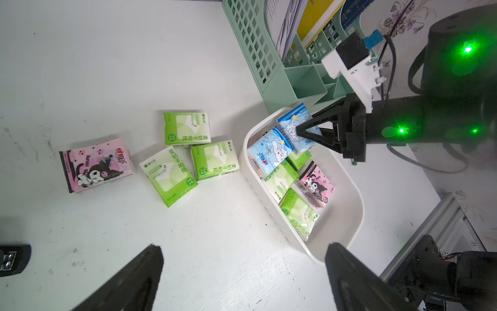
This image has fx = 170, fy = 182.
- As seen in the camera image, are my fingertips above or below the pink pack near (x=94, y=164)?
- below
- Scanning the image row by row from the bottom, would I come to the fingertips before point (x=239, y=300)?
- no
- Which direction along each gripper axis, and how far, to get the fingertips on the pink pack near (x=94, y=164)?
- 203 millimeters left, then 31 millimeters down, then 140 millimeters forward
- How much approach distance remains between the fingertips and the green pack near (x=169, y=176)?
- 156 millimeters
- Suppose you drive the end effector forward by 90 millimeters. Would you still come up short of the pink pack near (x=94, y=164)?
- yes
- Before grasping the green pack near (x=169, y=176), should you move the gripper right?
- no
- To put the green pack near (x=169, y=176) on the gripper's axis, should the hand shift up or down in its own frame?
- down
